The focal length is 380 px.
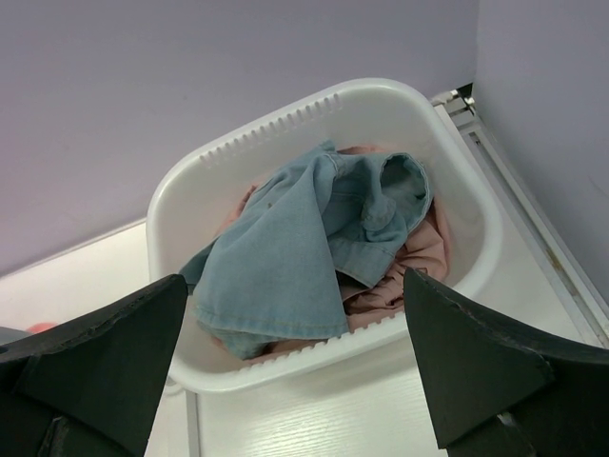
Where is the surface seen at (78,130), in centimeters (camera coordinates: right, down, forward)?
(-29.5, -13.0, 48.1)

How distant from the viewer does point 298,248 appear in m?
0.323

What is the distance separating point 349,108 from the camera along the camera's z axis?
436 millimetres

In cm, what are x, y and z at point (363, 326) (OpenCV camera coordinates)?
(5.1, 8.3, 33.1)

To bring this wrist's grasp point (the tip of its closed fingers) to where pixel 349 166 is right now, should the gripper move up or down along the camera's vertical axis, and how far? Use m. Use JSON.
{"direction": "up", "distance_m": 0.077}

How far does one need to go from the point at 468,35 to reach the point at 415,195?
0.228 metres

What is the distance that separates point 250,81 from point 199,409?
418 mm

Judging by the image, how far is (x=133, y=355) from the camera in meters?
0.104

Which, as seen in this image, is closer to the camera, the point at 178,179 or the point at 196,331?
the point at 196,331

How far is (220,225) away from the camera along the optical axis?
1.660ft

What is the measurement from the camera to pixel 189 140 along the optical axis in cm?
53.3

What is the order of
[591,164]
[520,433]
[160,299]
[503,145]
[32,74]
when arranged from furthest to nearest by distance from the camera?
[503,145]
[32,74]
[591,164]
[160,299]
[520,433]

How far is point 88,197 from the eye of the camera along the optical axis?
0.582 metres

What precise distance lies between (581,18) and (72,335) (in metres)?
0.415

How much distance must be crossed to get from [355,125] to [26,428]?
1.435 ft

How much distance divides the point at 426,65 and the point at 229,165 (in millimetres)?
302

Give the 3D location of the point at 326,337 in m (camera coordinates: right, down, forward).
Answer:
(0.017, 0.090, 0.317)

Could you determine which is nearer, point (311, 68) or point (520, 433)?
point (520, 433)

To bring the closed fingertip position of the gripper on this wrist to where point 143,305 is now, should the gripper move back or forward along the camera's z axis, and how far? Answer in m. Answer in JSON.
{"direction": "back", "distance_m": 0.039}

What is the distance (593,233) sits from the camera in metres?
0.393

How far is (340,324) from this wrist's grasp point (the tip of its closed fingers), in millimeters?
187

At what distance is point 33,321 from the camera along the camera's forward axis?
61.5cm

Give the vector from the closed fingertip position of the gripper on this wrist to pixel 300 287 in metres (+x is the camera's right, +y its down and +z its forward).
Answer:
(0.000, 0.029, 0.174)

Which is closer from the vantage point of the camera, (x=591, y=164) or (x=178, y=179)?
(x=591, y=164)

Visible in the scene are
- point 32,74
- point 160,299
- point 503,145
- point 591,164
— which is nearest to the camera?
point 160,299

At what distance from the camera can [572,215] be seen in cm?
41.8

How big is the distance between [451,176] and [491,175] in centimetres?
16.9
